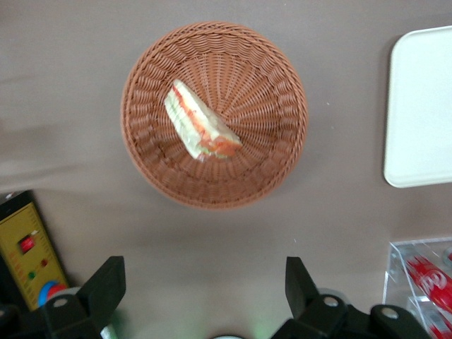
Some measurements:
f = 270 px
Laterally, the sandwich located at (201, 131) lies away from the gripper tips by 0.9 in left.
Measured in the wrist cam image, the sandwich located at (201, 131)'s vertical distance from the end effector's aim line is 2.9 in up.
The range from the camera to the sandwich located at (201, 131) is 14.5 in.
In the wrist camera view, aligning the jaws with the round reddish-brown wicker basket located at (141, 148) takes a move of 5.1 in left and 1.7 in up.
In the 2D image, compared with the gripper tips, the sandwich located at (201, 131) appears higher.
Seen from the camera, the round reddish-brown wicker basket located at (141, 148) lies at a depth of 18.0 in.
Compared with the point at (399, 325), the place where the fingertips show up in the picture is higher.
